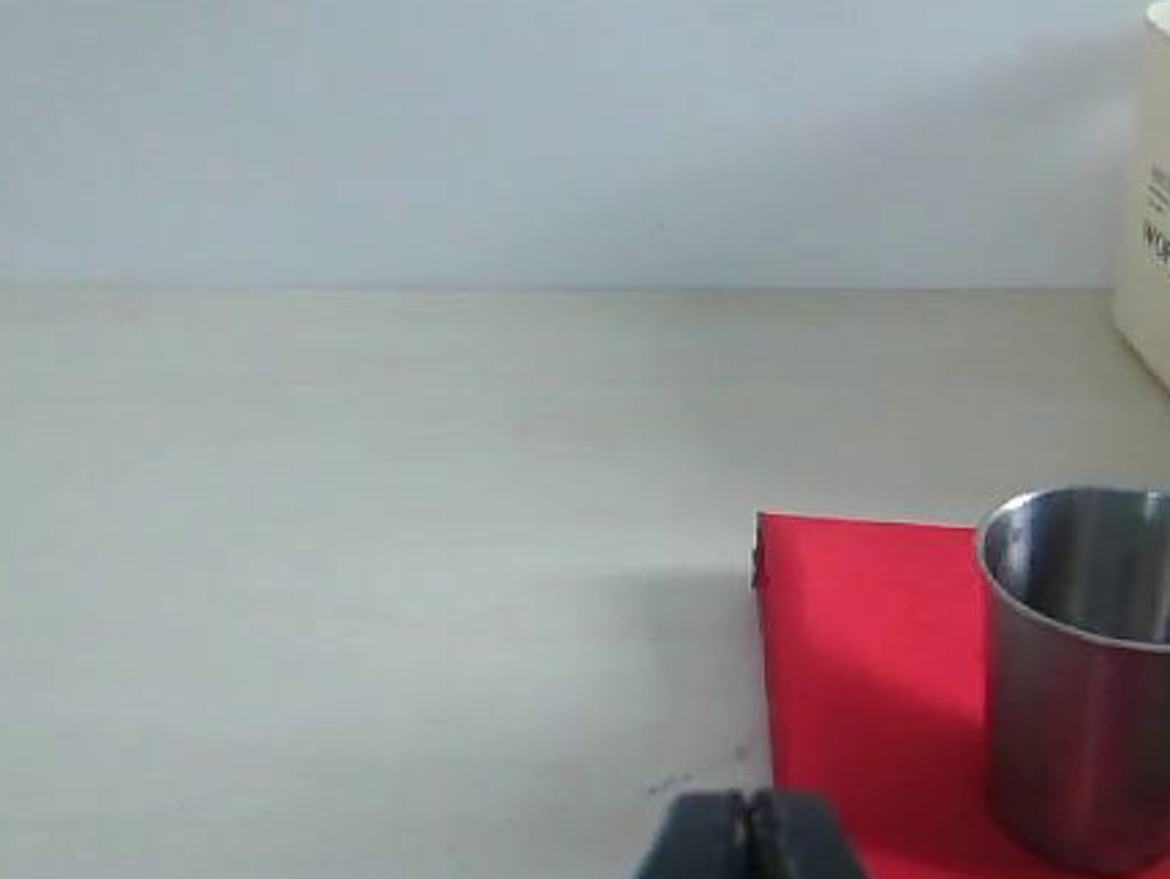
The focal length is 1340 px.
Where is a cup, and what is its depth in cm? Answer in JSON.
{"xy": [1135, 600], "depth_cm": 35.7}
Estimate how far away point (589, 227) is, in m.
0.648
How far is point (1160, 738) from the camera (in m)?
0.314
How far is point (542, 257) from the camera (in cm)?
65.5
